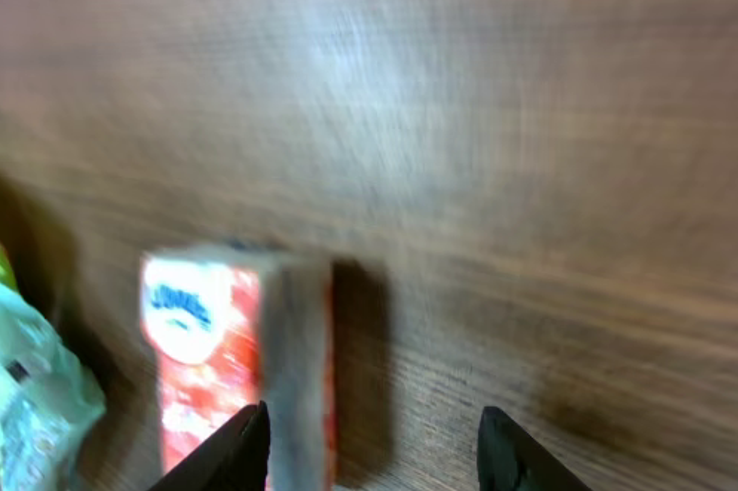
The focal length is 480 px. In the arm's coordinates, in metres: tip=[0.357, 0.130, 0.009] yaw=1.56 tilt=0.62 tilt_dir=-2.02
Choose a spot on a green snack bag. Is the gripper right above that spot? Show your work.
Green snack bag: pixel (42, 395)
Spot straight below the gripper: (429, 382)
Gap right in the image ≈ -0.155 m
Gap up in the image ≈ -0.038 m
Image right, in the arm's axes = (cos(yaw), sin(yaw)) = (cos(1.56), sin(1.56)) = (0.011, 1.000)
Image up, in the arm's axes = (-sin(yaw), cos(yaw)) = (-1.000, 0.011)
Move = gap right × image right + gap up × image up = -0.155 × (0.011, 1.000) + (-0.038) × (-1.000, 0.011) = (0.036, -0.155) m
Target = tip + move = (0.357, 0.130) + (0.036, -0.155) = (0.393, -0.025) m
Distance to move = √(0.036² + (-0.155)²) = 0.159 m
Lined up (within 0.02 m)? 0.159 ≥ 0.02, so no
